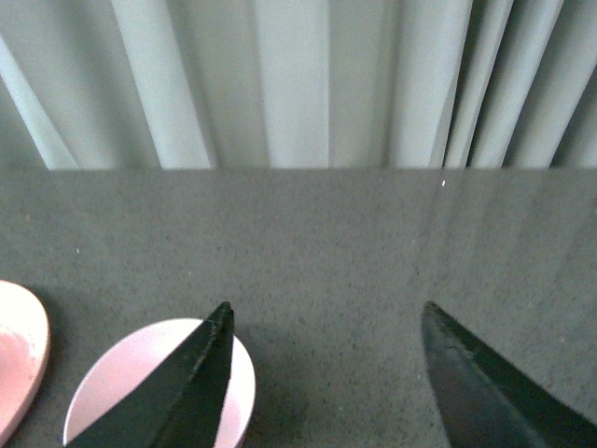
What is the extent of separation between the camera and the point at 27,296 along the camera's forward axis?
0.345 metres

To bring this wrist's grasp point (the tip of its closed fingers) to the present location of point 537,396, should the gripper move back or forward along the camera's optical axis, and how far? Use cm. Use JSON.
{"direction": "back", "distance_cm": 3.4}

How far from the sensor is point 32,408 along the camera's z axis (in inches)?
11.21

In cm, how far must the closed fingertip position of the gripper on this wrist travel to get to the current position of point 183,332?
22.1

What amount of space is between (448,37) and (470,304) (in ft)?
0.969

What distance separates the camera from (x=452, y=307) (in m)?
0.350

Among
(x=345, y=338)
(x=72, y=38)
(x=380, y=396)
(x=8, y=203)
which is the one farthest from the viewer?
(x=8, y=203)

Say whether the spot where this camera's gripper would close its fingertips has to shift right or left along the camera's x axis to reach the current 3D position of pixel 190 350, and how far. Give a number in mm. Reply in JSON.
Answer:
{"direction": "left", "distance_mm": 31}

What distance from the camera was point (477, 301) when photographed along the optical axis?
1.162 feet

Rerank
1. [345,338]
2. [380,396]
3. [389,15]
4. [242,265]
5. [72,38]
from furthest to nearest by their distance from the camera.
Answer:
[72,38]
[389,15]
[242,265]
[345,338]
[380,396]

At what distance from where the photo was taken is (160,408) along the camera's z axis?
0.063 meters

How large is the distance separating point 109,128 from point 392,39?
427mm

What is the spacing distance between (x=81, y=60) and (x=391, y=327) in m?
0.521

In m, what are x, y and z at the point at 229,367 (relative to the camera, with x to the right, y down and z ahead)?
(-0.017, 0.034, 0.091)

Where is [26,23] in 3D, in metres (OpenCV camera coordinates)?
(-0.335, -0.252, 0.454)

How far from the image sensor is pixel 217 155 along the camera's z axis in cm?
58.8

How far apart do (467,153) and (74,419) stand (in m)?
0.544

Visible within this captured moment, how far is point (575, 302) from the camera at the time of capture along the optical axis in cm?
34.9

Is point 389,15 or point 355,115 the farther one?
point 355,115

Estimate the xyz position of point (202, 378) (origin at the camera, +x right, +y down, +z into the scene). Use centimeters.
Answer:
(-1.9, 3.0, 7.3)

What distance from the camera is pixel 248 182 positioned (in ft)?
1.810

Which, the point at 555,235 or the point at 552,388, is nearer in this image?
the point at 552,388

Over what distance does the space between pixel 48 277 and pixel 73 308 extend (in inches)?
2.57

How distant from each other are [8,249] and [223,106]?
1.075 feet

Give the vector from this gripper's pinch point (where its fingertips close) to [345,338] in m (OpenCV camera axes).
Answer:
(0.033, 0.074, 0.226)

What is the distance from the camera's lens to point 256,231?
45.5 cm
